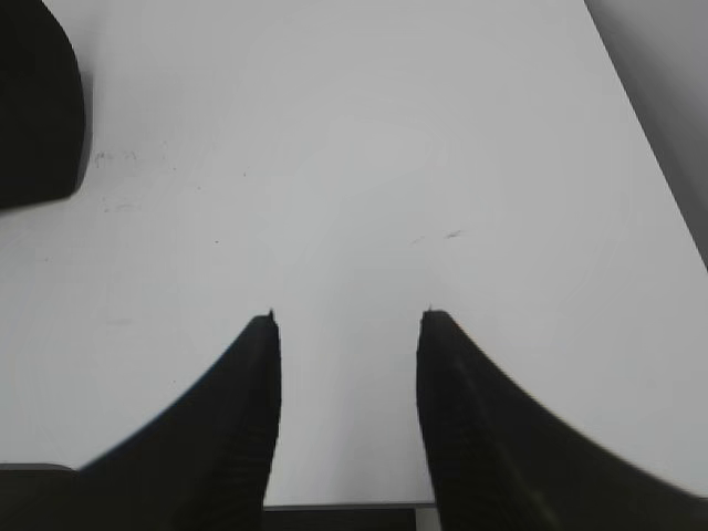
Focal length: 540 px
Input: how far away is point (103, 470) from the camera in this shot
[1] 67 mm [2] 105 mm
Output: 1
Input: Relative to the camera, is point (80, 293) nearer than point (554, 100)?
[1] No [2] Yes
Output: 2
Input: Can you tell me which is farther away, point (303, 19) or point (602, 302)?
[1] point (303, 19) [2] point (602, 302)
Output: 1
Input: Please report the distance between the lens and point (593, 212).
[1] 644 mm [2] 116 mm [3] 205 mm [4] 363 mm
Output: 4
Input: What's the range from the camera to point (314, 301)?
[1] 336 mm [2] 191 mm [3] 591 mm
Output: 1
